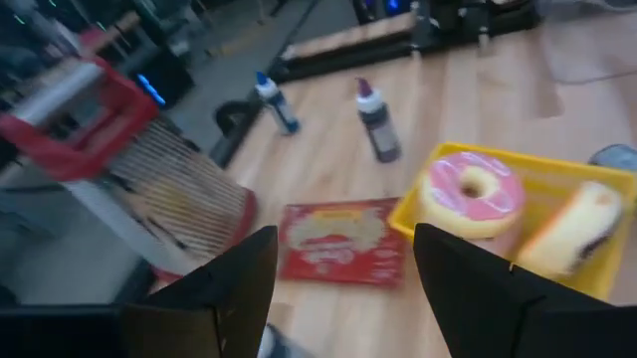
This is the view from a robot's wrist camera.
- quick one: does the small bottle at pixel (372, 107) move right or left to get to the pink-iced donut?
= right
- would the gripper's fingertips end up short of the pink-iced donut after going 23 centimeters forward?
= No.
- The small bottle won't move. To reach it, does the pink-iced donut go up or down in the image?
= up
